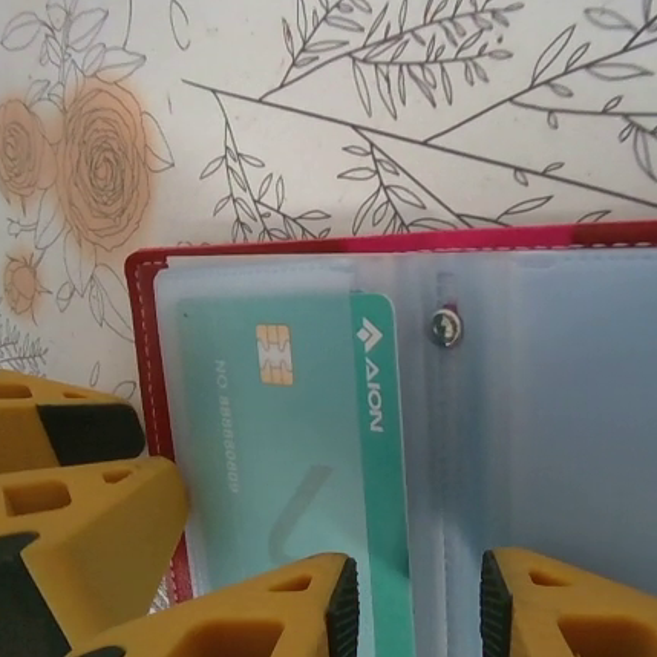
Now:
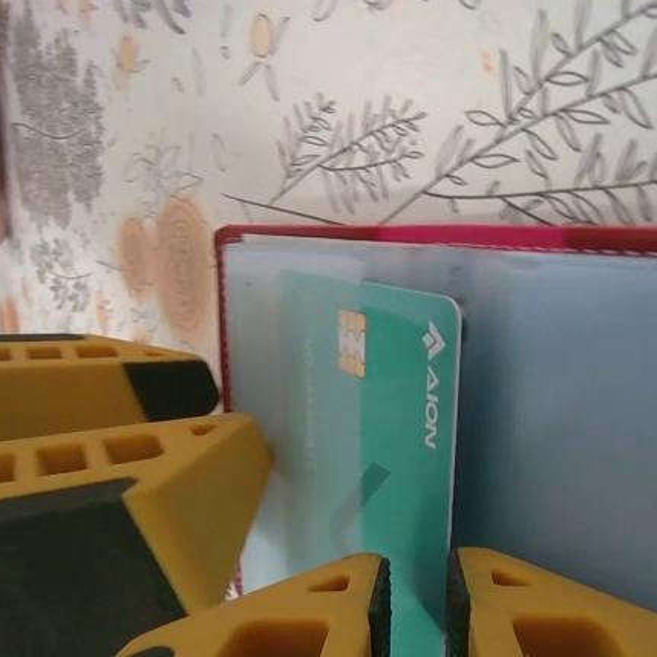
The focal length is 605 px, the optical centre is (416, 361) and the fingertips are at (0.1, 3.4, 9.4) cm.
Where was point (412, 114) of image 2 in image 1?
[502, 3]
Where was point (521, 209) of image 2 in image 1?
[650, 131]
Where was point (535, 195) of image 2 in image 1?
out of view
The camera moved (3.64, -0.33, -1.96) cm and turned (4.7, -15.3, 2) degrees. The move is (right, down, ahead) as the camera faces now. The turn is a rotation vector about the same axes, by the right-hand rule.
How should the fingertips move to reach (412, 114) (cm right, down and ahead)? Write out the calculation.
In image 1: (502, 3)
Lens distortion: small
Without the rotation = (502, 3) rotated by (-4.7, 15.3, -2) degrees = (657, 39)
Parallax in x = 657 - 412 = 245 px
Pixels from centre = 657 - 416 = 241 px
Depth = (focal length * move right - pixels from centre * move ahead) / parallax = (605 * 3.64 - 241 * (-1.96)) / 245 = (2202.2 - (-472.36)) / 245 = 2674.56 / 245 = 10.9 cm
Right of the camera = (x - centre x) * depth / focal length = (412 - 416) * 10.9 / 605 = -0.1 cm
Down from the camera = (y - centre y) * depth / focal length = (114 - 361) * 10.9 / 605 = -4.5 cm
From the fingertips = (right, down, depth) - fingertips = (-0.1, -4.5, 10.9) - (0.1, 3.4, 9.4) = (-0.2, -7.9, 1.5) cm
Between the fingers? no
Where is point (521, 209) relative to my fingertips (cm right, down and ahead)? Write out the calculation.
In image 1: (650, 131)
Lens distortion: small
Without the rotation = (650, 131) rotated by (-4.7, 15.3, -2) degrees = (842, 144)
Parallax in x = 842 - 521 = 321 px
Pixels from centre = 842 - 416 = 426 px
Depth = (focal length * move right - pixels from centre * move ahead) / parallax = (605 * 3.64 - 426 * (-1.96)) / 321 = (2202.2 - (-834.96)) / 321 = 3037.16 / 321 = 9.5 cm
Right of the camera = (x - centre x) * depth / focal length = (521 - 416) * 9.5 / 605 = 1.6 cm
Down from the camera = (y - centre y) * depth / focal length = (209 - 361) * 9.5 / 605 = -2.4 cm
From the fingertips = (right, down, depth) - fingertips = (1.6, -2.4, 9.5) - (0.1, 3.4, 9.4) = (1.5, -5.8, 0.1) cm
Between the fingers? no
